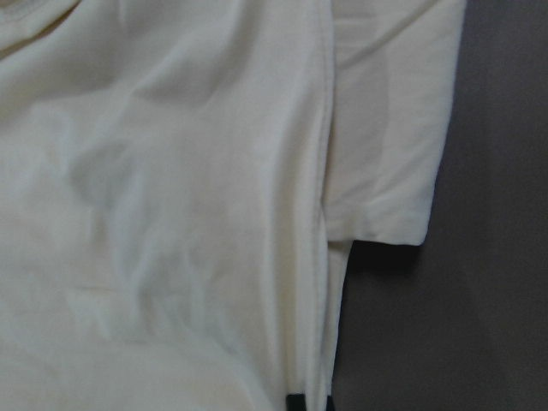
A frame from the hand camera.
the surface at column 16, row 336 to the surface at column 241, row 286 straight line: 13 cm
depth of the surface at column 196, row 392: 19 cm
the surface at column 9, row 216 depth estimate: 22 cm
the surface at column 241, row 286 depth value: 18 cm
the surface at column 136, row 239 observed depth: 20 cm
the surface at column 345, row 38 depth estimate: 18 cm
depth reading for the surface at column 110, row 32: 20 cm
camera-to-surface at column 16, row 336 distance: 22 cm
